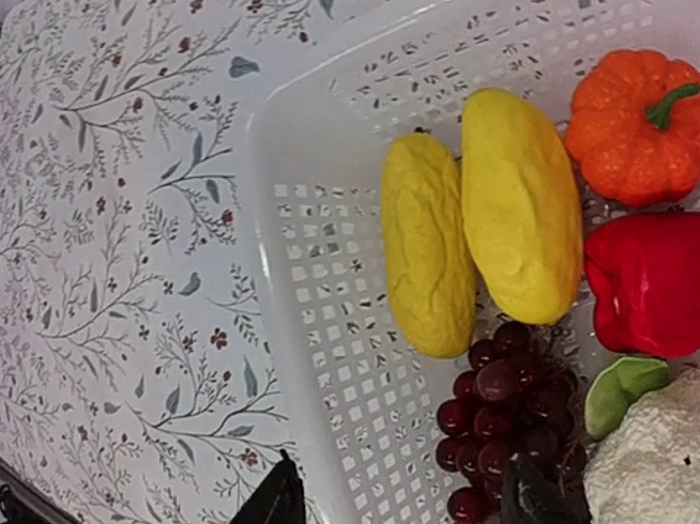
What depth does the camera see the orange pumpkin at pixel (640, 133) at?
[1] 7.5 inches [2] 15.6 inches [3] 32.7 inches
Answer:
[1] 7.5 inches
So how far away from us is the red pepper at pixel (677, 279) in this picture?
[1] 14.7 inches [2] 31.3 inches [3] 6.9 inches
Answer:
[3] 6.9 inches
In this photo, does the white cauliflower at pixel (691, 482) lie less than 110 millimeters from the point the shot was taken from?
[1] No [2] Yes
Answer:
[1] No
